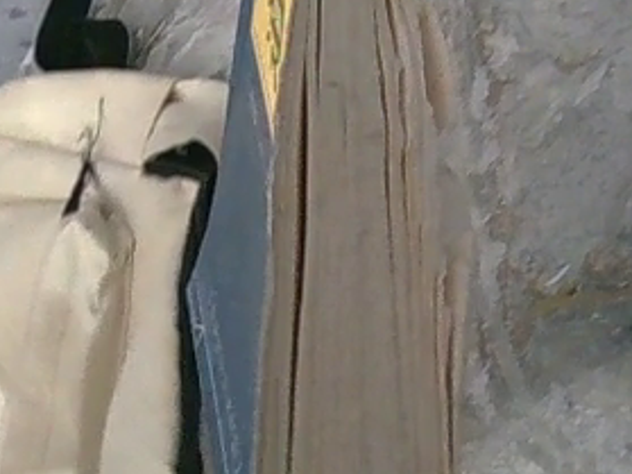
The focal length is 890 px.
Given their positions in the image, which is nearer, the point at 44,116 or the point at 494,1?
the point at 494,1

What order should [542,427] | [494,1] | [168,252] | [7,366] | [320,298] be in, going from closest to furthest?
[320,298], [542,427], [494,1], [168,252], [7,366]

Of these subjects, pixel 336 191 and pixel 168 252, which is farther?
pixel 168 252

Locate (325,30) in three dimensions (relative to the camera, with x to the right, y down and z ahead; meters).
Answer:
(0.001, -0.019, 0.083)

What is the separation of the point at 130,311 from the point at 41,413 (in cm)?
8.7

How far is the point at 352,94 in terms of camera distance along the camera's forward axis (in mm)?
79

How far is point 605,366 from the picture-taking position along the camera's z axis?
0.248m

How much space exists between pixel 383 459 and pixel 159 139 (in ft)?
1.187

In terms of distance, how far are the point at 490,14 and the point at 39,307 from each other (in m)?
0.265

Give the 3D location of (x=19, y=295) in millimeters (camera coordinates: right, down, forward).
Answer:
(-155, 31, 466)

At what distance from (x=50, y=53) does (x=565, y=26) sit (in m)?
0.348

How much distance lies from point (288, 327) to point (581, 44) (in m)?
0.227

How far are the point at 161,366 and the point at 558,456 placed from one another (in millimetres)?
187

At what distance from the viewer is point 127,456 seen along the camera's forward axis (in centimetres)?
38.5

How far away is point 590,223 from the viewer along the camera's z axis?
0.258m

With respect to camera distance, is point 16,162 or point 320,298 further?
point 16,162

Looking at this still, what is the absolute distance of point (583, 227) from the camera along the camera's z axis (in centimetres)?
26.0

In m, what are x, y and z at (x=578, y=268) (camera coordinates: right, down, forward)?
(0.078, 0.009, 0.259)

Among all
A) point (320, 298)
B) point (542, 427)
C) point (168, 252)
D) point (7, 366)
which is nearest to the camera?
point (320, 298)

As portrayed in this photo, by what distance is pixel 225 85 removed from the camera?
0.421 meters

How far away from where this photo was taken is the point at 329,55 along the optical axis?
3.20 inches

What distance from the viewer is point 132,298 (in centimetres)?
40.3

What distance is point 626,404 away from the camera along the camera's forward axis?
241 mm
